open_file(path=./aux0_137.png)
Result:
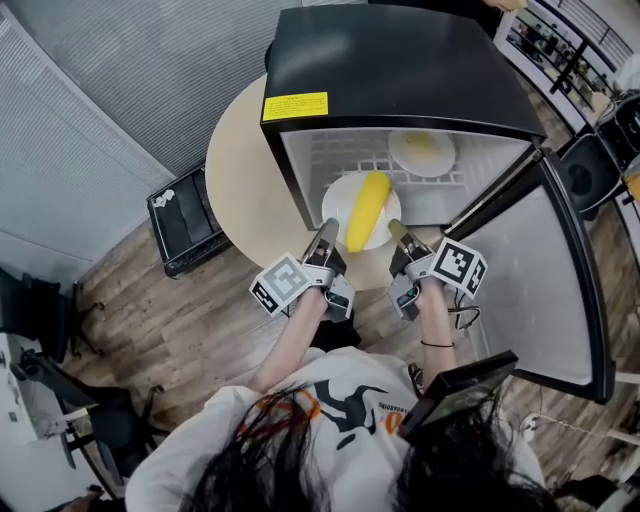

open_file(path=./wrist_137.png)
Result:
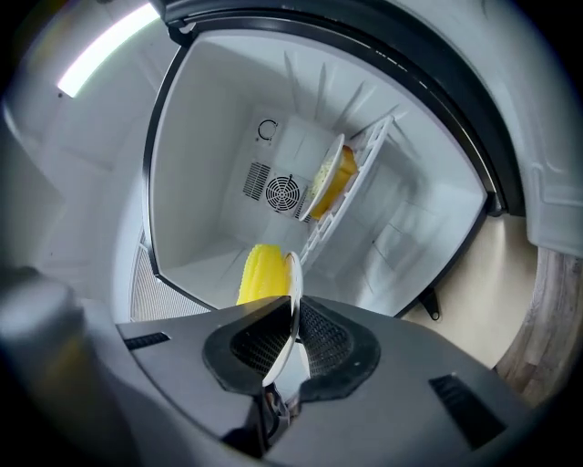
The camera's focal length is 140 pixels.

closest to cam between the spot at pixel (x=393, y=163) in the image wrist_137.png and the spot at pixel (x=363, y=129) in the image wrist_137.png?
the spot at pixel (x=363, y=129) in the image wrist_137.png
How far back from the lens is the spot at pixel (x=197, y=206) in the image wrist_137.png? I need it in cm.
23.2 centimetres
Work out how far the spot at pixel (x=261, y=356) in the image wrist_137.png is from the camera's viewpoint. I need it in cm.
7.0 centimetres
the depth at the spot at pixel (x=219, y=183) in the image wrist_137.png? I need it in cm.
27.1 centimetres
